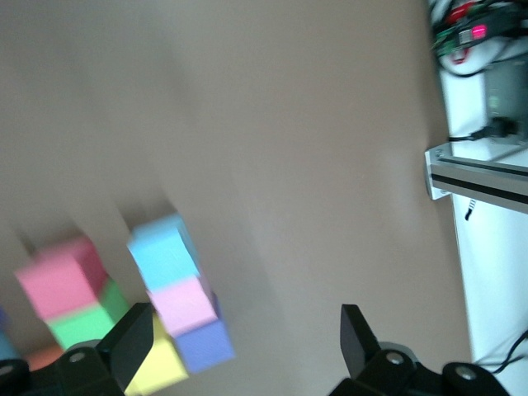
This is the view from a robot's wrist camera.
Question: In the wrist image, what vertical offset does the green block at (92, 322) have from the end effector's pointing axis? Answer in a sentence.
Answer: The vertical component of the green block at (92, 322)'s offset from the gripper axis, in the wrist image, is 92 mm down.

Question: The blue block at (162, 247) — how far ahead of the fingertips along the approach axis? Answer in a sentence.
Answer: The remaining forward travel before the fingers are even with the blue block at (162, 247) is 187 mm.

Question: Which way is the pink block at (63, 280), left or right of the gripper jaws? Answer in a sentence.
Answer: Relative to the gripper, the pink block at (63, 280) is on the left.

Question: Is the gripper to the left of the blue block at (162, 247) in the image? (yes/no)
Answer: No

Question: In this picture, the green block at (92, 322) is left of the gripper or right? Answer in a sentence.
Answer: In this image, the green block at (92, 322) sits on the gripper's left.

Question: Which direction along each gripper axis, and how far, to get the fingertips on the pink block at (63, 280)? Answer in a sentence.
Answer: The hand-frame displacement from the fingertips to the pink block at (63, 280) is 210 mm left, 38 mm down and 175 mm forward.

